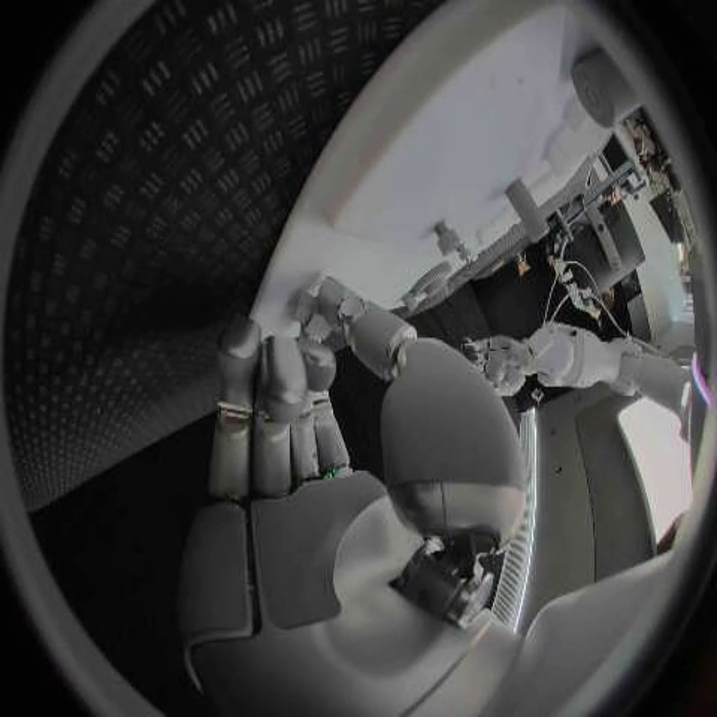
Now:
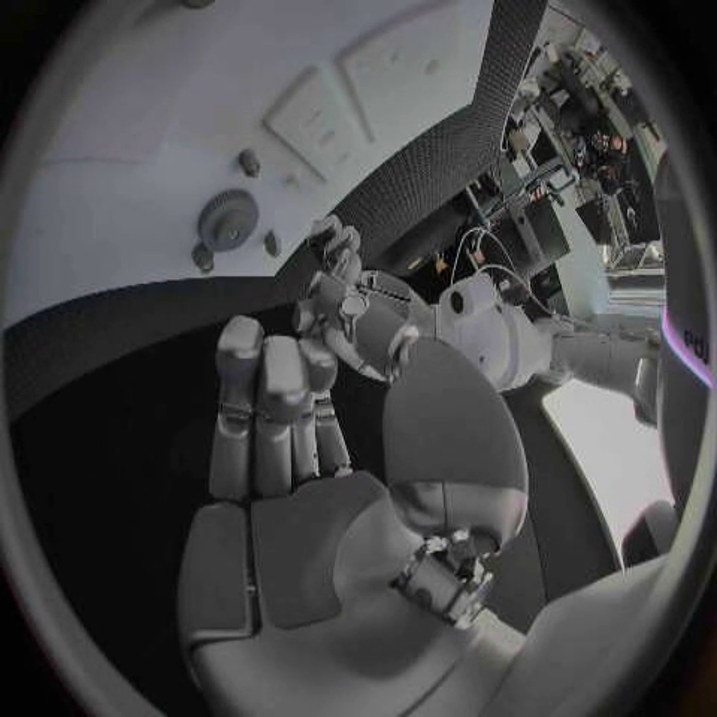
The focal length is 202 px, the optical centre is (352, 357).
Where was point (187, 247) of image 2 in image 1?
[401, 293]
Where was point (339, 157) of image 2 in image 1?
[496, 236]
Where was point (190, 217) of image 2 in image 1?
[417, 278]
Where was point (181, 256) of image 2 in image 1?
[395, 298]
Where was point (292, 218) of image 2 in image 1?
[453, 268]
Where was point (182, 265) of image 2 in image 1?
[391, 303]
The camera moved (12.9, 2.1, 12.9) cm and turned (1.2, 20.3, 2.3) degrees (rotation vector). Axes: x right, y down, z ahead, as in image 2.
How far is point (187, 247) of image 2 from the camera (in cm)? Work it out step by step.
Same point in image 1: (401, 293)
Lens distortion: too large to triangulate
Depth by eye: about 14.6 cm
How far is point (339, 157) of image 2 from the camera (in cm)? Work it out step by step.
Same point in image 1: (496, 236)
Lens distortion: too large to triangulate
Depth by eye: about 17.5 cm
